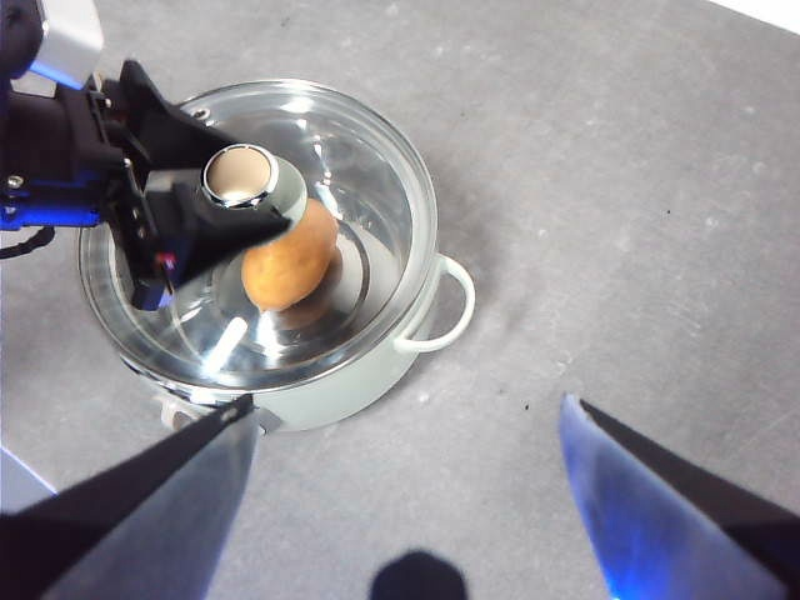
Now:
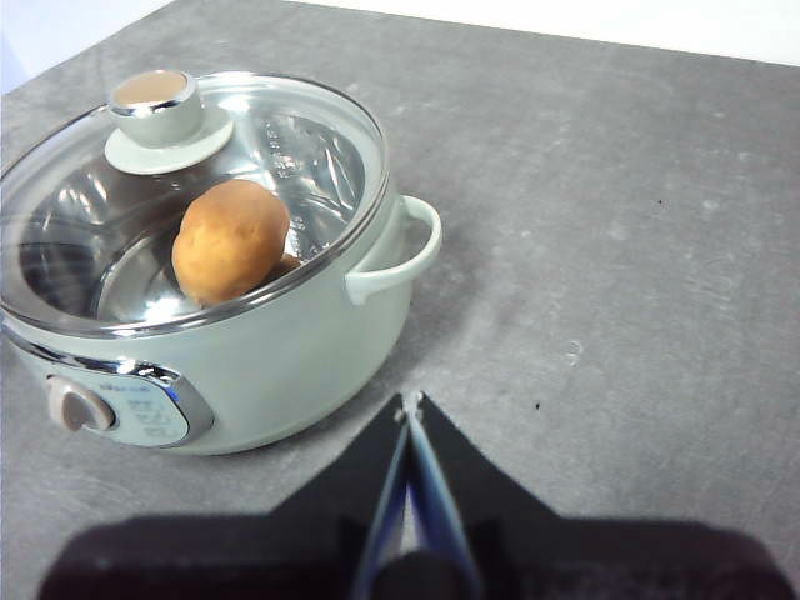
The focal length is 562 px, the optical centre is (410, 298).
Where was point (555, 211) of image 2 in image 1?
[573, 210]
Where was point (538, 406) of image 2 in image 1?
[527, 407]
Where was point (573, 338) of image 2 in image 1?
[565, 347]
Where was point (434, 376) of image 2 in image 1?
[448, 370]
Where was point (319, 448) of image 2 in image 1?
[354, 423]
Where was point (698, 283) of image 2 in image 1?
[679, 306]
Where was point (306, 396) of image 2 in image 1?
[352, 405]
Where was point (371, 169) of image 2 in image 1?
[419, 230]
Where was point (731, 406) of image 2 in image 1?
[675, 426]
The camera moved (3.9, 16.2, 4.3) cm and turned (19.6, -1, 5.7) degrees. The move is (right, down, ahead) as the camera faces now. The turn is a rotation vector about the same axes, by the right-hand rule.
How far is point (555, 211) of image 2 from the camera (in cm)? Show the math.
Match in image 1: (573, 210)
Lens distortion: small
Without the rotation = (573, 210) rotated by (-19.6, 1, -5.7) degrees = (584, 387)
Parallax in y = 387 − 211 = 176 px
Pixels from centre = 387 − 298 = 89 px
Depth = (focal length × move down − pixels from centre × move ahead) / parallax = (562 × 16.2 − 89 × 4.3) / 176 = (9104.4 − 382.7) / 176 = 8721.7 / 176 = 49.6 cm
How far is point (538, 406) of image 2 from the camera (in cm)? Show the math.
Match in image 1: (527, 407)
Lens distortion: small
Without the rotation = (527, 407) rotated by (-19.6, 1, -5.7) degrees = (576, 615)
Parallax in y = 615 − 406 = 209 px
Pixels from centre = 615 − 298 = 317 px
Depth = (focal length × move down − pixels from centre × move ahead) / parallax = (562 × 16.2 − 317 × 4.3) / 209 = (9104.4 − 1363.1) / 209 = 7741.3 / 209 = 37.0 cm
